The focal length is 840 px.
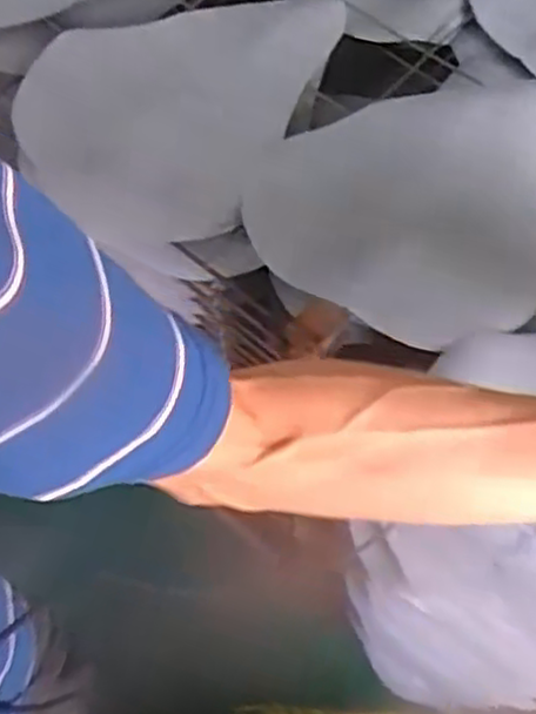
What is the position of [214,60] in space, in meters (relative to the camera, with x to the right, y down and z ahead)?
(-0.048, -0.265, 0.754)

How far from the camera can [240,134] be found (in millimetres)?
708

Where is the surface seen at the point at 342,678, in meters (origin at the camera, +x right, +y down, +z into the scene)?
(0.125, 0.537, 1.402)

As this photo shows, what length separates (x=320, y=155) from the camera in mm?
684

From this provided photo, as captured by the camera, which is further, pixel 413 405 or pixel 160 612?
pixel 160 612

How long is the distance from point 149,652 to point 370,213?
1039mm

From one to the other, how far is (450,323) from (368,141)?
0.171m

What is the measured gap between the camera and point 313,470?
416 mm

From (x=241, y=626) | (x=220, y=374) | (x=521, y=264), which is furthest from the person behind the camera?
(x=241, y=626)

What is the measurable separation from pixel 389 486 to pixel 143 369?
16.0 cm

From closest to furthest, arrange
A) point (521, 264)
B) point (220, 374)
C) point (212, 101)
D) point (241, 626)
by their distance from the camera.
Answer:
point (220, 374), point (521, 264), point (212, 101), point (241, 626)

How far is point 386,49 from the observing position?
777 millimetres

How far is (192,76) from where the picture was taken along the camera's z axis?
73.9 centimetres

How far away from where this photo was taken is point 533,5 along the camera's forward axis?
0.771m

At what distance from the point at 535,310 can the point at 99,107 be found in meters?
0.395

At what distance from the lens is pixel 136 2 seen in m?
0.806

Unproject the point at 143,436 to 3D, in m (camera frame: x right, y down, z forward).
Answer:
(-0.048, 0.031, 0.326)

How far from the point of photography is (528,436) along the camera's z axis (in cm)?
41.1

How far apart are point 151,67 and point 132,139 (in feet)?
0.283

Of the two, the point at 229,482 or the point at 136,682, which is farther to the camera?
the point at 136,682

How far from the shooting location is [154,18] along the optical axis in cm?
79.9

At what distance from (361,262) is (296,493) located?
0.268 metres
